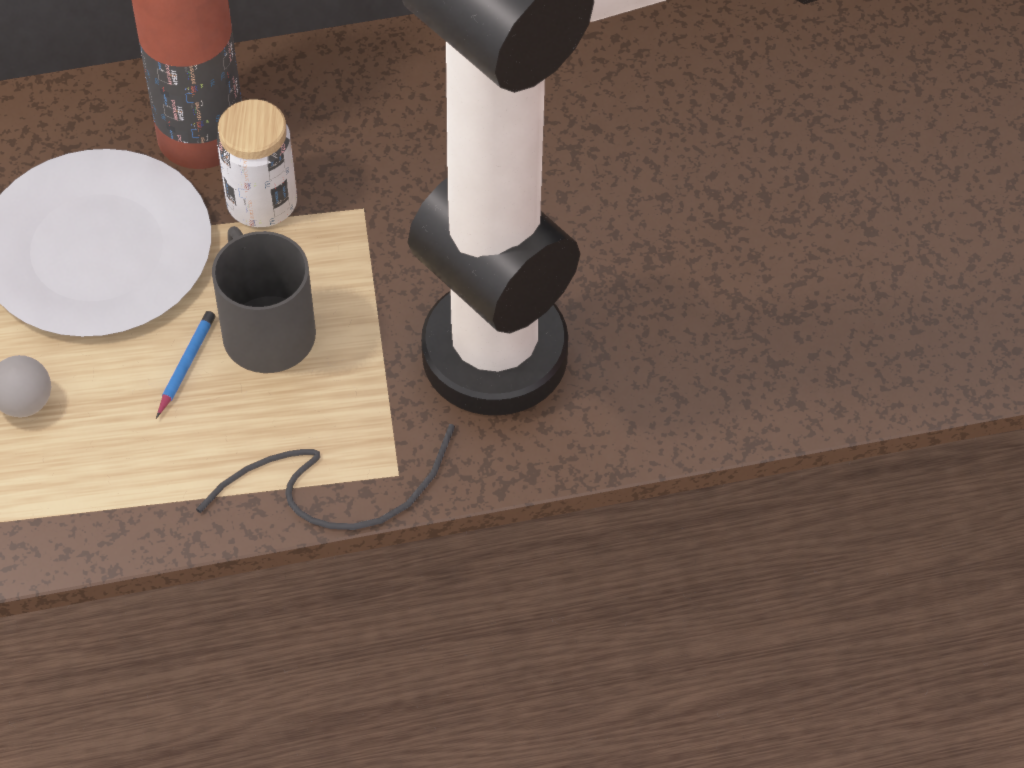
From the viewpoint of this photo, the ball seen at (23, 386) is 7.8 ft away.
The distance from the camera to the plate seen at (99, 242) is 8.2 ft.
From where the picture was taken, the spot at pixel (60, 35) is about 9.1 ft away.
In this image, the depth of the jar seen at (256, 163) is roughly 8.0 ft.
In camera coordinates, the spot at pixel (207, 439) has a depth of 7.9 ft.
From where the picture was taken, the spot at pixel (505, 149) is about 7.0 ft away.
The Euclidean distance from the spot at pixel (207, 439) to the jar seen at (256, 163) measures 0.9 ft.
